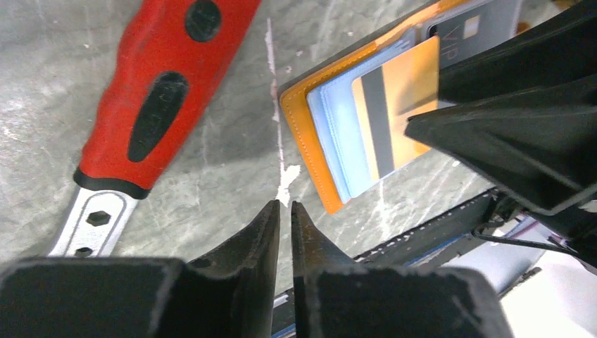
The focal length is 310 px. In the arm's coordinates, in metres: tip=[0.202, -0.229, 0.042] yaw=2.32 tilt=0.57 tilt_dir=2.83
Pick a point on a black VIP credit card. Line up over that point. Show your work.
Black VIP credit card: pixel (475, 27)
Going straight down, the gripper lands at: (258, 170)
Error right in the image ≈ 0.137 m
Error up in the image ≈ 0.067 m
Image right, in the arm's axes = (cos(yaw), sin(yaw)) = (cos(2.32), sin(2.32)) = (-0.681, 0.732)
Image up, in the arm's axes = (-sin(yaw), cos(yaw)) = (-0.732, -0.681)
Move = error right × image right + error up × image up = 0.137 × (-0.681, 0.732) + 0.067 × (-0.732, -0.681) = (-0.142, 0.055) m
Target = tip + move = (0.202, -0.229) + (-0.142, 0.055) = (0.060, -0.174) m
Distance to move = √((-0.142)² + 0.055²) = 0.152 m
Lined up already (within 0.02 m)? 0.152 ≥ 0.02, so no
